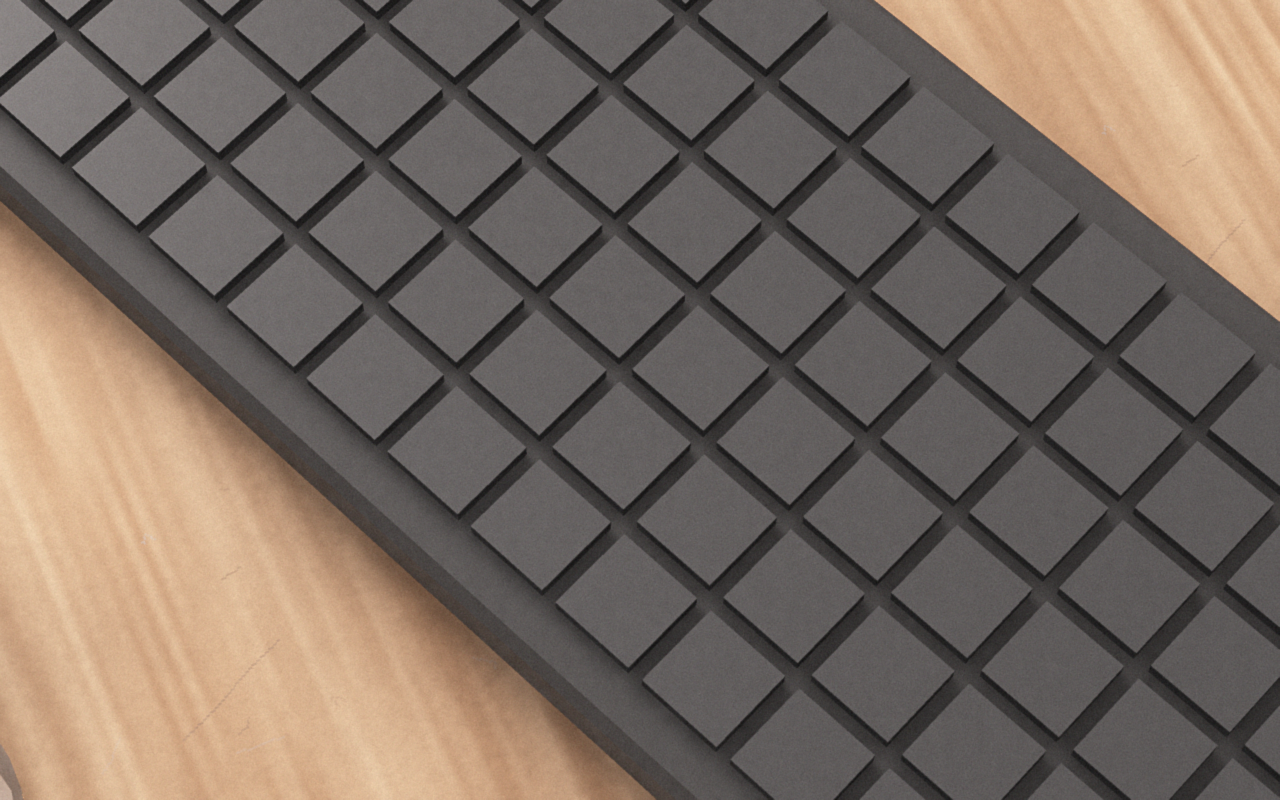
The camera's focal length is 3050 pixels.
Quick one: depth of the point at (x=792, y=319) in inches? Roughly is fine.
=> 20 inches
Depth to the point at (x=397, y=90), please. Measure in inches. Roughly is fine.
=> 21 inches
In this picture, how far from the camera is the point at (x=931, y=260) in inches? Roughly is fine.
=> 20 inches
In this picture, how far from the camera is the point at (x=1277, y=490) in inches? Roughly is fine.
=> 20 inches
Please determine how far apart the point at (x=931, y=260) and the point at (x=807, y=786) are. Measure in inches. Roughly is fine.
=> 4 inches
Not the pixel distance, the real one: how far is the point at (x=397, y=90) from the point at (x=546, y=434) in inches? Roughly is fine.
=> 3 inches
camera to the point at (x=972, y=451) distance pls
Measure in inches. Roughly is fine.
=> 20 inches
